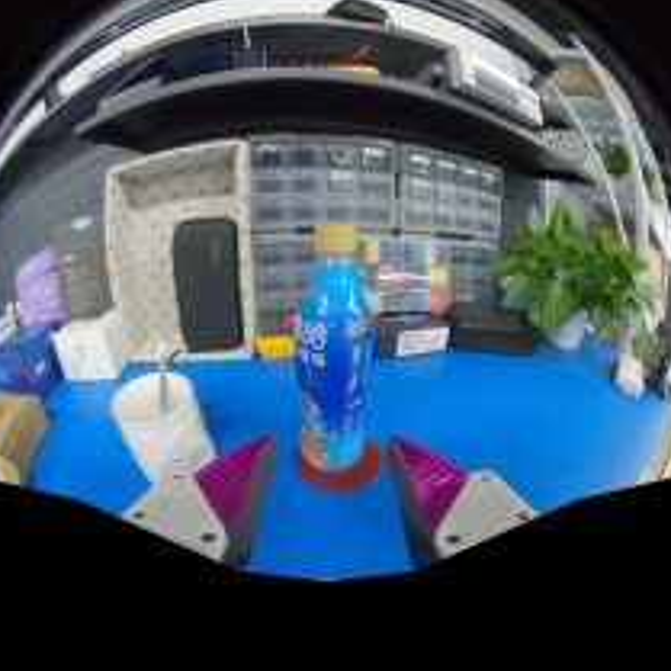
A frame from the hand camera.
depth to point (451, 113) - 33.9 cm
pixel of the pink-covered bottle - Pink-covered bottle not found
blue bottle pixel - (335, 361)
